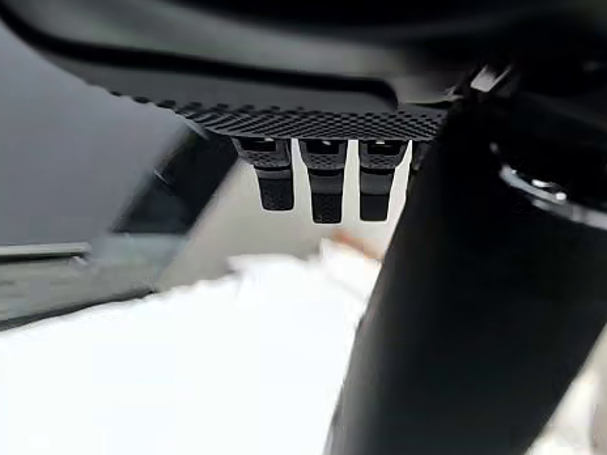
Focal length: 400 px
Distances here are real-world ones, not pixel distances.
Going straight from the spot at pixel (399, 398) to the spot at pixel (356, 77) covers 2.3 inches.
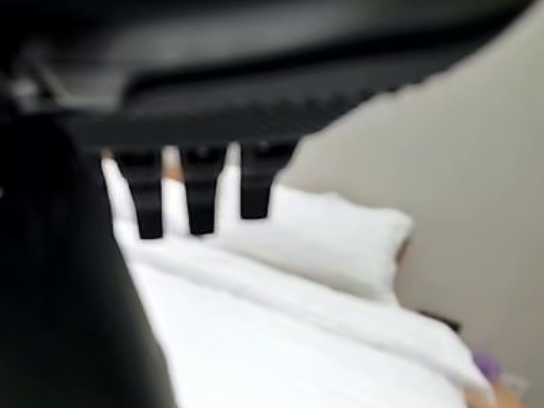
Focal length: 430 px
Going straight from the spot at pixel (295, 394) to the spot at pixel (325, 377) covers 3.7 inches.
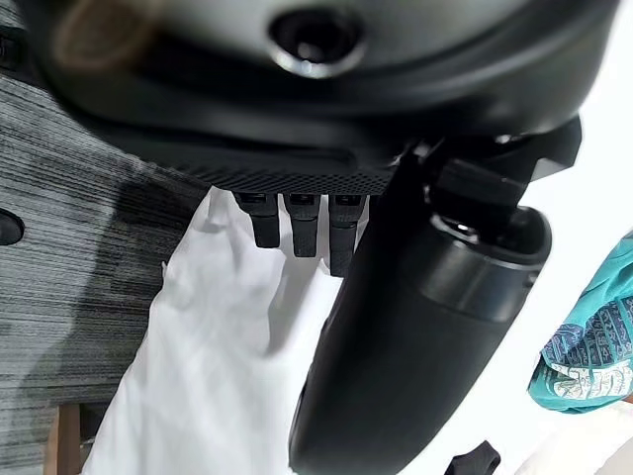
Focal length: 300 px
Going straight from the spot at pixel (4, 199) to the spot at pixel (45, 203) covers 2.3 inches.
